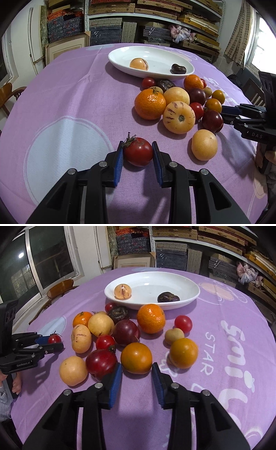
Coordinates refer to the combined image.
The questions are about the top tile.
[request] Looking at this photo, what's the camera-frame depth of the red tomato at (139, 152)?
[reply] Approx. 10.0 cm.
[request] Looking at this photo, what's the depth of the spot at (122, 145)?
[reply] Approx. 10.8 cm.
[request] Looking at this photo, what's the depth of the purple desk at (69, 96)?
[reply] Approx. 18.3 cm.
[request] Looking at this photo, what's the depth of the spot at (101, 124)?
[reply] Approx. 15.0 cm.
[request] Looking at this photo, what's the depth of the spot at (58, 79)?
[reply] Approx. 22.9 cm.
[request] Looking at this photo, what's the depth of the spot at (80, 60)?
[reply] Approx. 32.7 cm.
